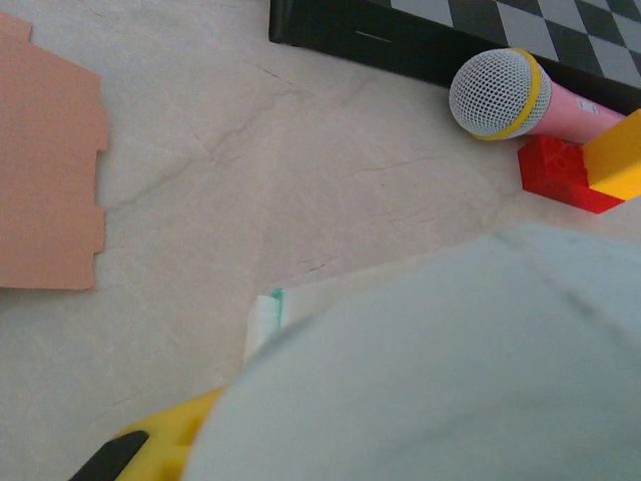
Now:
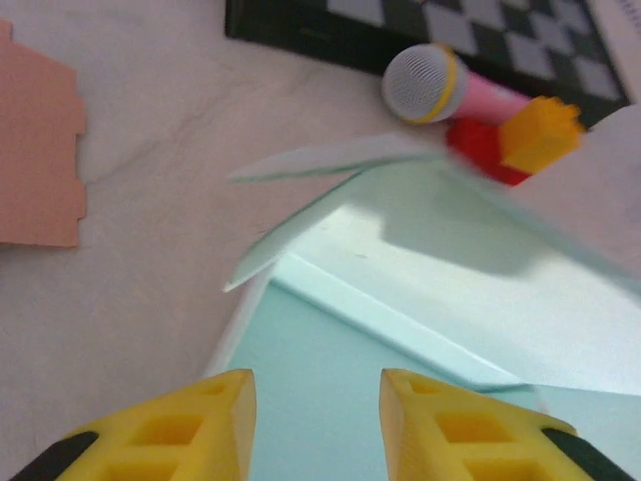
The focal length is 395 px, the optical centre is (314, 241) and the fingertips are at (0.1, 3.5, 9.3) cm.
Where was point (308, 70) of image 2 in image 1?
[364, 79]
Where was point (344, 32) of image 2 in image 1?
[407, 35]
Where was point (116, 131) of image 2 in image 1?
[144, 147]
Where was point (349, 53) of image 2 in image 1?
[410, 60]
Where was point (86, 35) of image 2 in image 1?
[114, 37]
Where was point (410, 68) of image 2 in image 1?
[483, 76]
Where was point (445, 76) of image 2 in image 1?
[528, 85]
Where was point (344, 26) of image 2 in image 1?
[406, 28]
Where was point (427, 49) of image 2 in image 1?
[505, 53]
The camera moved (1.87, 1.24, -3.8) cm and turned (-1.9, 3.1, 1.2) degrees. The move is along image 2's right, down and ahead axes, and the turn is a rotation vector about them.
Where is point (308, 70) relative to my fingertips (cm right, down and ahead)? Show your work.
Same point in image 1: (364, 79)
Lens distortion: small
Without the rotation = (364, 79) rotated by (1.9, -3.1, -1.2) degrees = (339, 64)
Disparity in x = 339 − 308 = 31 px
Pixels from centre = 339 − 314 = 25 px
Depth = (focal length × move right − pixels from centre × move ahead) / disparity = (395 × 1.87 − 25 × (-3.8)) / 31 = (738.65 − (-95)) / 31 = 833.65 / 31 = 26.9 cm
Right of the camera = (x − centre x) × depth / focal length = (308 − 314) × 26.9 / 395 = -0.4 cm
Down from the camera = (y − centre y) × depth / focal length = (70 − 241) × 26.9 / 395 = -11.6 cm
Offset = (right, down, depth) − fingertips = (-0.4, -11.6, 26.9) − (0.1, 3.5, 9.3) = (-0.5, -15.1, 17.6) cm
Between the fingers? no
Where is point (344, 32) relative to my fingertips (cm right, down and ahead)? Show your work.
Same point in image 1: (407, 35)
Lens distortion: small
Without the rotation = (407, 35) rotated by (1.9, -3.1, -1.2) degrees = (382, 19)
Disparity in x = 382 − 344 = 38 px
Pixels from centre = 382 − 314 = 68 px
Depth = (focal length × move right − pixels from centre × move ahead) / disparity = (395 × 1.87 − 68 × (-3.8)) / 38 = (738.65 − (-258.4)) / 38 = 997.05 / 38 = 26.2 cm
Right of the camera = (x − centre x) × depth / focal length = (344 − 314) × 26.2 / 395 = 2.0 cm
Down from the camera = (y − centre y) × depth / focal length = (32 − 241) × 26.2 / 395 = -13.9 cm
Offset = (right, down, depth) − fingertips = (2.0, -13.9, 26.2) − (0.1, 3.5, 9.3) = (1.9, -17.4, 16.9) cm
Between the fingers? no
